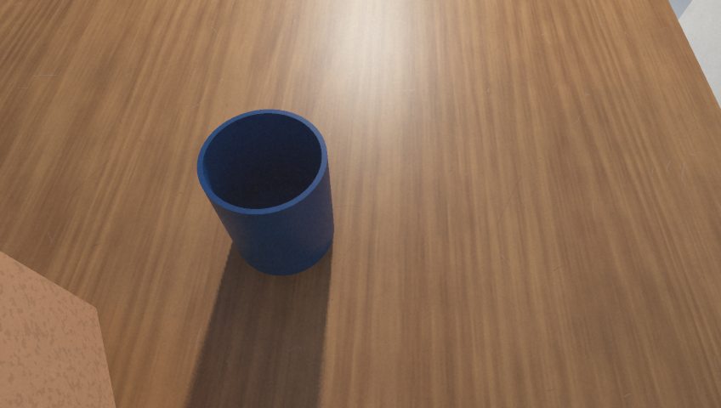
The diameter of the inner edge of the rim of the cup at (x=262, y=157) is 6.5 centimeters.
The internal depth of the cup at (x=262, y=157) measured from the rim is 7.8 centimeters.
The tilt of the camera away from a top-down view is 30°.
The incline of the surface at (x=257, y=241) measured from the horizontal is 90°.
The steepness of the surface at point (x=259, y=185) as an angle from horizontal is 90°.
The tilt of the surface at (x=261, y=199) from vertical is 89°.
